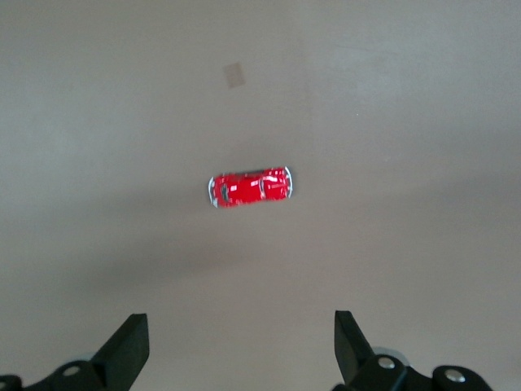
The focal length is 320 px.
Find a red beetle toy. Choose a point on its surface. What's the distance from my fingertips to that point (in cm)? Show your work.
Where the fingertips would meet: at (243, 318), depth ≈ 16.4 cm
Red beetle toy: at (250, 186), depth ≈ 42.7 cm
Ahead = object depth - fingertip depth = 42.7 - 16.4 = 26.3 cm
Right of the fingertips ≈ -0.7 cm
Down from the fingertips ≈ -7.9 cm
Distance = √(ahead² + right² + down²) = √(26.3² + (-0.7)² + (-7.9)²) = 27.5 cm
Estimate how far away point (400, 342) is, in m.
0.519
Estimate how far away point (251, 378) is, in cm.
52.6
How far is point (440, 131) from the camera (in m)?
0.442
